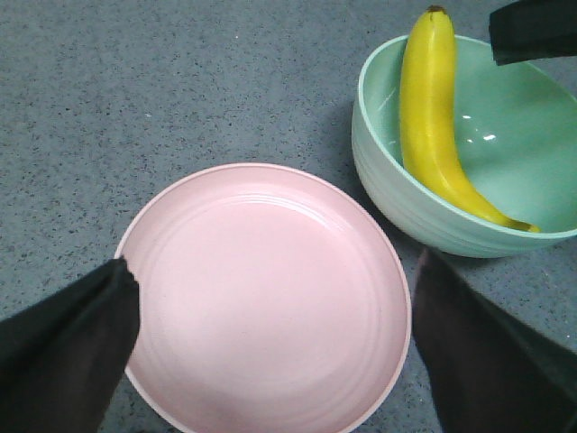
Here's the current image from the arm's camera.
**Question:** i need the depth for the spot at (286,142)
Answer in cm.
**Answer:** 40.0

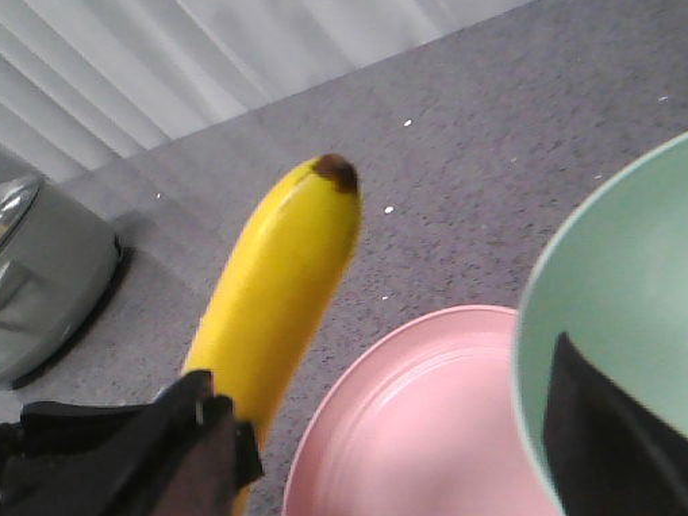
**Question:** i need the depth for the banana at (281,285)
Answer in cm.
**Answer:** 23.2

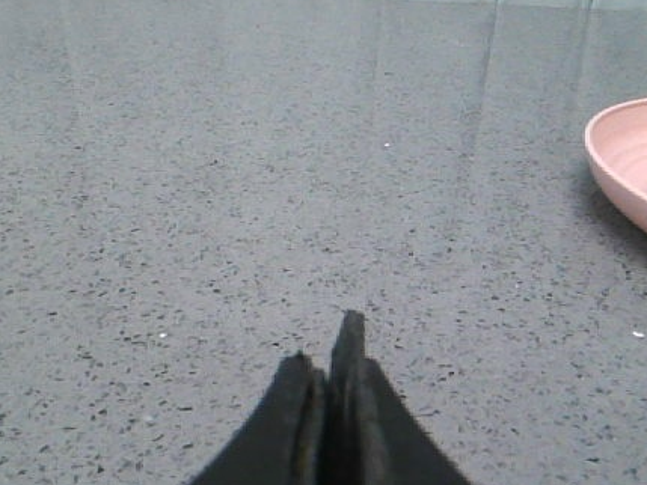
**Question:** i need the depth for the plate at (640,195)
Answer in cm.
**Answer:** 28.4

